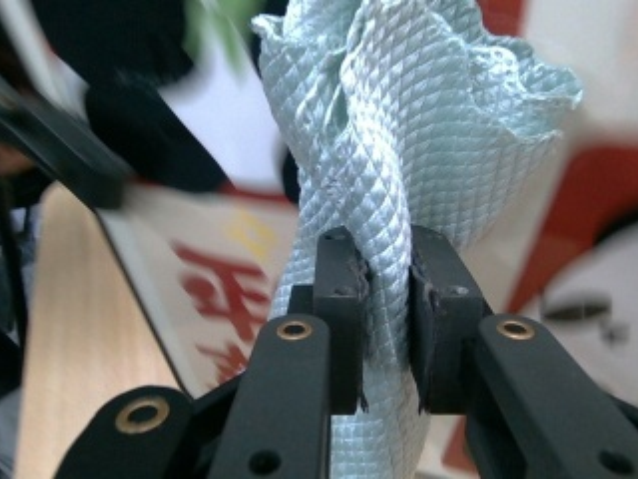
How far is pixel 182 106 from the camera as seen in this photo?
13.1cm

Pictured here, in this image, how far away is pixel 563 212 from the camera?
0.300ft

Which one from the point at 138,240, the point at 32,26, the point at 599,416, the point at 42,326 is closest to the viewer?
the point at 599,416

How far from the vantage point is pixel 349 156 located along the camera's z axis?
7.6cm

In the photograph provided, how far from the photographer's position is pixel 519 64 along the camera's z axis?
0.227 feet

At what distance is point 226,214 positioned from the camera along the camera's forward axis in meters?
0.152

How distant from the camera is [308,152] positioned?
0.082 meters

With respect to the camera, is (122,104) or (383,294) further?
(122,104)

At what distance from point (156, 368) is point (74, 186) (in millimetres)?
178

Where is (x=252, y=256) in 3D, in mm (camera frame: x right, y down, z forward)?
(-24, 6, 160)

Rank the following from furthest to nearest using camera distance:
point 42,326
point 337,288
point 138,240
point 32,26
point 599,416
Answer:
1. point 42,326
2. point 138,240
3. point 32,26
4. point 337,288
5. point 599,416

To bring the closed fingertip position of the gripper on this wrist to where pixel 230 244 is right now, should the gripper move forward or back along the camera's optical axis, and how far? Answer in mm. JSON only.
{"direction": "forward", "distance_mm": 49}

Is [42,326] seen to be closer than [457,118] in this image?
No

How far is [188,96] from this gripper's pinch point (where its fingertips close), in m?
0.073

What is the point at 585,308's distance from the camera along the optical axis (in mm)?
113

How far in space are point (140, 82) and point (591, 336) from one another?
150mm

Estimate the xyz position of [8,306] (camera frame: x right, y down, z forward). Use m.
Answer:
(-0.834, 0.180, 1.211)

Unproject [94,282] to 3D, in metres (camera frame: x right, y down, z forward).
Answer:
(-0.174, 0.033, 0.346)

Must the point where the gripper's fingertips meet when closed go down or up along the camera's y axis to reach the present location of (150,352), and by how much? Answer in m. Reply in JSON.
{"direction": "down", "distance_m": 0.069}

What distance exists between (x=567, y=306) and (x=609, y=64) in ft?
0.210

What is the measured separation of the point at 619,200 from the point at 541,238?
0.021m

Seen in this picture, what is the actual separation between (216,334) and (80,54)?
0.123 metres

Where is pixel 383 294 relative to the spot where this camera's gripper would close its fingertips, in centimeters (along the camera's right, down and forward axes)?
(-0.3, 0.4, -3.1)

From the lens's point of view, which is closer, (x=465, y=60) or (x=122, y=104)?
(x=465, y=60)

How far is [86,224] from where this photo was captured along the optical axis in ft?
1.274

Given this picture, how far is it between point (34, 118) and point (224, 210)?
0.211 feet

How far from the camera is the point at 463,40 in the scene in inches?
2.78
